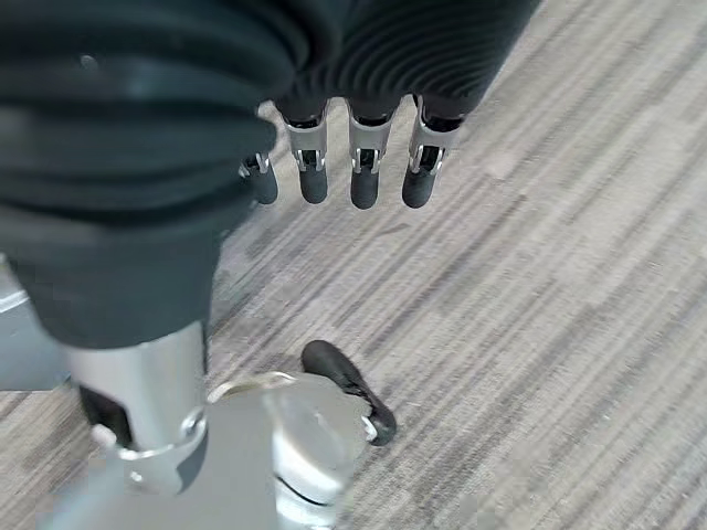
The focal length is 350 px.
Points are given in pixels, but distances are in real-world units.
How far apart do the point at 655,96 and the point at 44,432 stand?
44.44 inches

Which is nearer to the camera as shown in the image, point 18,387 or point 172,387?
point 172,387

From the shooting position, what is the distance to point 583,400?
0.468m

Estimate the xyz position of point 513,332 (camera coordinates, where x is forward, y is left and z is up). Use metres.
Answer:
(0.502, -0.256, -0.075)

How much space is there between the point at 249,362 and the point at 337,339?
0.146 meters

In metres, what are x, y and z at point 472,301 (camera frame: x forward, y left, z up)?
(0.520, -0.204, -0.031)

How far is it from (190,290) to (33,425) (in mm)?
751

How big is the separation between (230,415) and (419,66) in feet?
0.597

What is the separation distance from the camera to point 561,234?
52.1cm

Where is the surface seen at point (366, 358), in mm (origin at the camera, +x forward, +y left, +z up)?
(524, -46, -117)

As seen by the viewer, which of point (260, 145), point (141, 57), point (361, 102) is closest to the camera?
point (141, 57)

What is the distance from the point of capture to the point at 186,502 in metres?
0.140

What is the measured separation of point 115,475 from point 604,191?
66.1 cm

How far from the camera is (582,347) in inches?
19.05

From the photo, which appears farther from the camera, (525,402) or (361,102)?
(525,402)

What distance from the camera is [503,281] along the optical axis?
519 millimetres

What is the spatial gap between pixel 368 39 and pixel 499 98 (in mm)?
651

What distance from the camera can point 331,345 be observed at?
0.523 meters

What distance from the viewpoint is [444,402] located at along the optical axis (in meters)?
0.495

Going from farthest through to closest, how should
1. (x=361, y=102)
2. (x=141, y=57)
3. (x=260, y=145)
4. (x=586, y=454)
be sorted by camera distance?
(x=586, y=454), (x=361, y=102), (x=260, y=145), (x=141, y=57)

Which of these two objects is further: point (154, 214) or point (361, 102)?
point (361, 102)

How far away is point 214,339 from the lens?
574 millimetres

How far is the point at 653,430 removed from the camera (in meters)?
0.444
